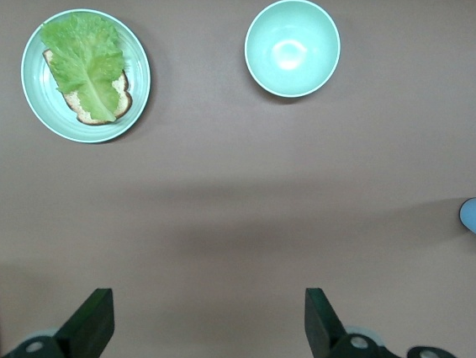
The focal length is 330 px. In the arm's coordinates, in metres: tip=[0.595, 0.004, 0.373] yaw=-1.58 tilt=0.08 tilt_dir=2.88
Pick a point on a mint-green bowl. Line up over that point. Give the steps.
Mint-green bowl: pixel (292, 42)
Going straight down, the gripper lands at: (229, 171)
Gap right in the image ~ 0.102 m
Gap up in the image ~ 0.201 m
Image right, in the arm's axes = (cos(yaw), sin(yaw)) = (cos(-1.58), sin(-1.58)) = (-0.009, -1.000)
Image up, in the arm's axes = (-sin(yaw), cos(yaw)) = (1.000, -0.009)
Move = gap right * image right + gap up * image up = 0.102 * (-0.009, -1.000) + 0.201 * (1.000, -0.009) = (0.200, -0.104) m
Target = tip + move = (0.595, 0.004) + (0.200, -0.104) = (0.795, -0.100) m
Length of the move = sqrt(0.200**2 + (-0.104)**2) = 0.225 m
Lined up to begin with (within 0.02 m)? 0.225 >= 0.02, so no
